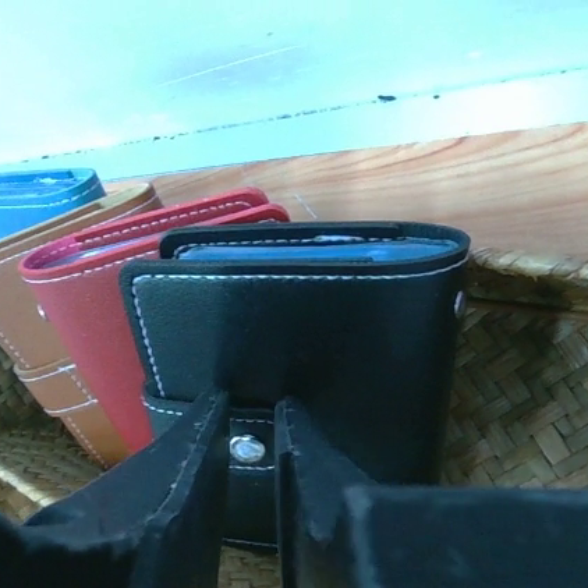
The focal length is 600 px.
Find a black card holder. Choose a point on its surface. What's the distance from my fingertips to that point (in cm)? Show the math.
Where the fingertips would meet: at (250, 403), depth: about 14.9 cm
Black card holder: at (303, 321), depth: about 12.8 cm
Forward = object depth - fingertip depth = 12.8 - 14.9 = -2.1 cm
Right of the fingertips: about 1.2 cm
Down from the fingertips: about -2.0 cm
Straight-line distance = sqrt(forward^2 + right^2 + down^2) = sqrt((-2.1)^2 + 1.2^2 + (-2.0)^2) = 3.1 cm
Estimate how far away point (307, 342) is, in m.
0.130
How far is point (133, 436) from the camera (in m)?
0.192
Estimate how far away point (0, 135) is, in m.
0.336
